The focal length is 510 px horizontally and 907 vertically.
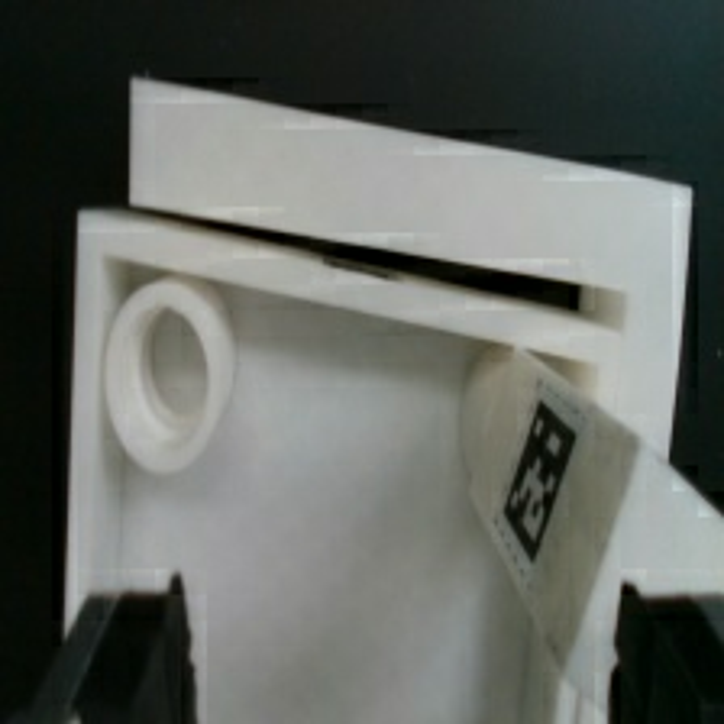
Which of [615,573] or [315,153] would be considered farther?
[315,153]

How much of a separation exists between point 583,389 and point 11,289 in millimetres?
190

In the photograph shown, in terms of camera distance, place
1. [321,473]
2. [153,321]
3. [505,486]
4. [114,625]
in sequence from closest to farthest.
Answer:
1. [114,625]
2. [505,486]
3. [153,321]
4. [321,473]

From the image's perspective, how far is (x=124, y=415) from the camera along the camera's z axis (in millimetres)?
149

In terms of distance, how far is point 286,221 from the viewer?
0.15 m

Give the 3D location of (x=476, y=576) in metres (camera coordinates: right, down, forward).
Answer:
(0.041, 0.046, 0.191)

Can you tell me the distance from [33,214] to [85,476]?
0.189ft

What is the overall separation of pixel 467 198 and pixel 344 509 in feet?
0.25

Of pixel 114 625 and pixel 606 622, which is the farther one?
pixel 606 622

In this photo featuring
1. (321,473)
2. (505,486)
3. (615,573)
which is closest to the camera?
(615,573)

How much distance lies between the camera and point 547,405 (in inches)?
5.25

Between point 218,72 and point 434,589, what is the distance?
0.13 m

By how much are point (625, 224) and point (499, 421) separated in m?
0.05

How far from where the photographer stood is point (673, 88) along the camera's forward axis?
0.19 metres

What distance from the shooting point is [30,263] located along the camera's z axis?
6.70 inches

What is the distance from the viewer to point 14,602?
0.18m

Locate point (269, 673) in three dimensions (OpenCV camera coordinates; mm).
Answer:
(-36, 65, 187)

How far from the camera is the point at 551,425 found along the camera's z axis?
12.9cm

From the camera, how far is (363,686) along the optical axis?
0.628 feet

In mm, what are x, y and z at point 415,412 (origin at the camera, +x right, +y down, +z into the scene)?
(17, 11, 184)

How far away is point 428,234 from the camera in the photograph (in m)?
0.15

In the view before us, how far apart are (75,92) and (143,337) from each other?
0.172 feet

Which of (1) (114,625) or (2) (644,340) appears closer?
(1) (114,625)
